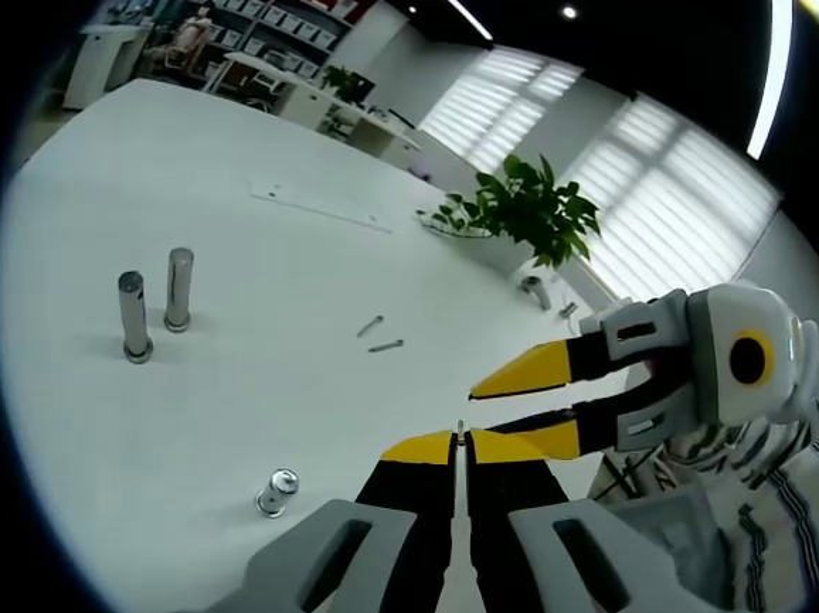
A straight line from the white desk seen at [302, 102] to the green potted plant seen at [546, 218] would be 249.4 centimeters long.
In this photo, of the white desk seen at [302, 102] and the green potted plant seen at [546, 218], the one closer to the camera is the green potted plant.
